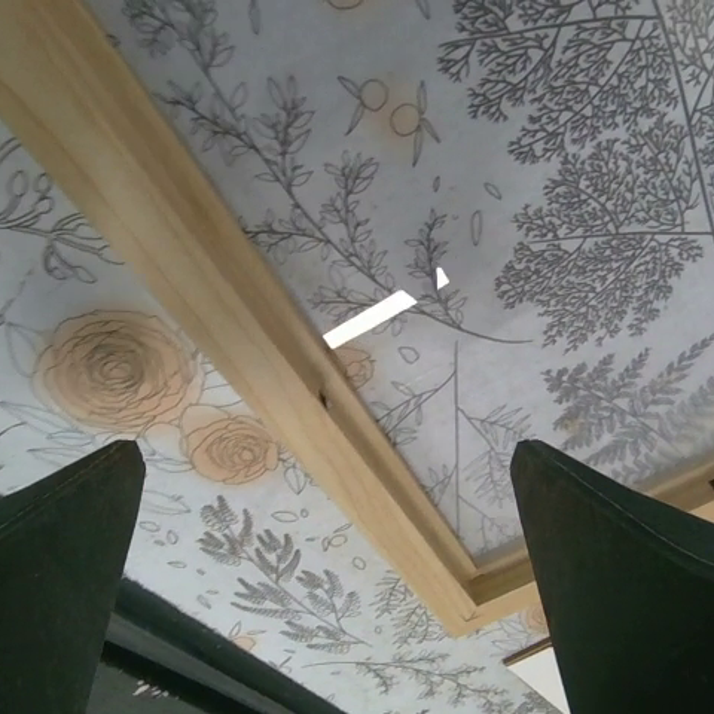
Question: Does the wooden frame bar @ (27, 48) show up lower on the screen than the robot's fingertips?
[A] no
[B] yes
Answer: A

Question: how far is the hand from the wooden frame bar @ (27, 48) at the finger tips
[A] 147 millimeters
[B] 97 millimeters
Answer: B

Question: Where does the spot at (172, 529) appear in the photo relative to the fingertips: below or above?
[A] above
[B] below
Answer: B

